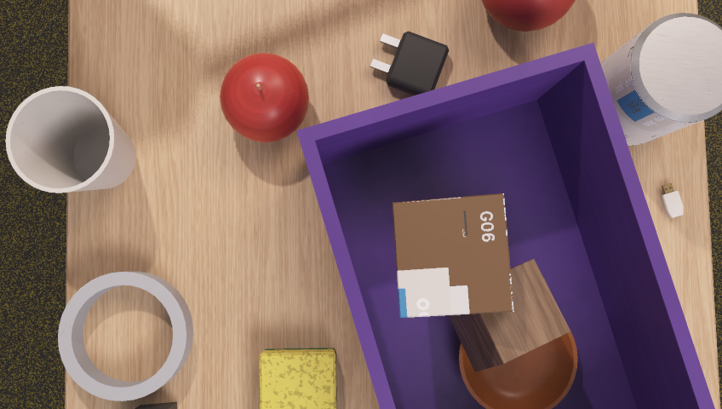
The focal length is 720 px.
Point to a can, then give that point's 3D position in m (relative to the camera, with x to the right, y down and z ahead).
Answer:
(667, 77), at (0.202, -0.084, 0.473)

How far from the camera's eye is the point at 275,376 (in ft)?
1.763

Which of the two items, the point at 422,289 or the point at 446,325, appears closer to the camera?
the point at 422,289

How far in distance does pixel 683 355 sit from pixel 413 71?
0.281 meters

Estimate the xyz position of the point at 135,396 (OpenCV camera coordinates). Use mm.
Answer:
(-168, 143, 537)

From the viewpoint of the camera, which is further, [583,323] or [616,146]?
[583,323]

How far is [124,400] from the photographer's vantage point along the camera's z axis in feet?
1.759

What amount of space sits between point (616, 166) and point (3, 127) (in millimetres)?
1333

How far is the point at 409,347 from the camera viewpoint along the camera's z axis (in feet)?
1.849

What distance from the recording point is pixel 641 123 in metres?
0.505

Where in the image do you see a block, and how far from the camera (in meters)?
[512,328], 0.484 meters

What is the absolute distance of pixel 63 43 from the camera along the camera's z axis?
1.464 metres

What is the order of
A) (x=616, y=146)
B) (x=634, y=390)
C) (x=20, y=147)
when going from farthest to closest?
(x=634, y=390) → (x=20, y=147) → (x=616, y=146)

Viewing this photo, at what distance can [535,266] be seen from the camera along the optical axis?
0.502m

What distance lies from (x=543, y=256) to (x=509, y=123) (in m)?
0.110

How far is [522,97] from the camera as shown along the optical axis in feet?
1.780

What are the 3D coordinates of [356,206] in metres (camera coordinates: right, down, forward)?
(-0.004, 0.002, 0.571)

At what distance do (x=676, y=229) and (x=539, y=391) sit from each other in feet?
0.561

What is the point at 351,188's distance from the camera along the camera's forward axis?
1.876 feet

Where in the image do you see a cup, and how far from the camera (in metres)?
[68, 142], 0.558 metres
